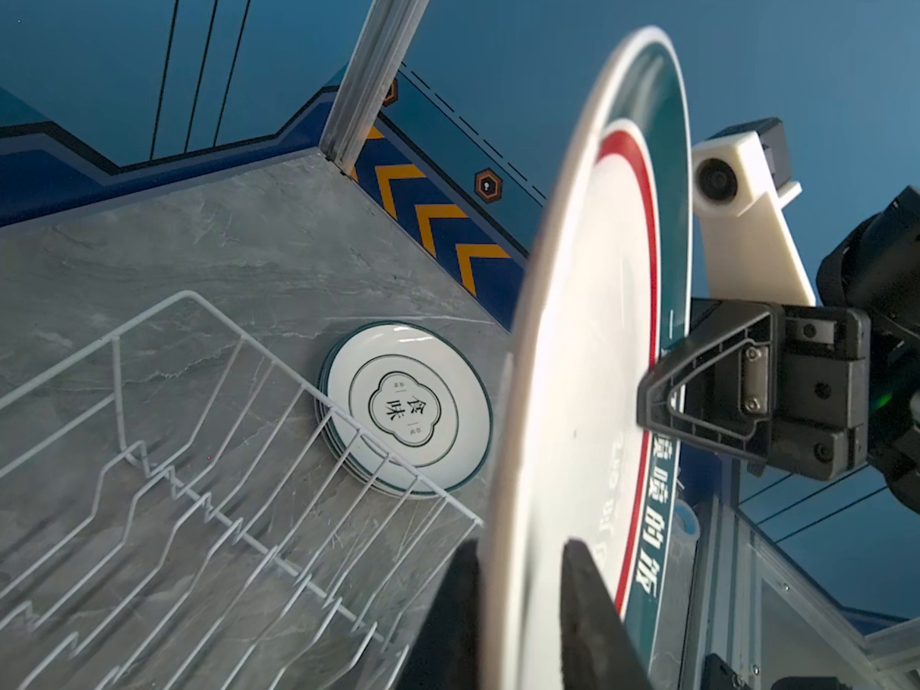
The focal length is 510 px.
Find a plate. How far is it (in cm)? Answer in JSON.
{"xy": [396, 375], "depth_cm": 52.5}
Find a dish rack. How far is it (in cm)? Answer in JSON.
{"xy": [123, 565], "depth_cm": 33.3}
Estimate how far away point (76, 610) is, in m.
0.308
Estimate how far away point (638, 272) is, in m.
0.177
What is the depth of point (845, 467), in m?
0.215
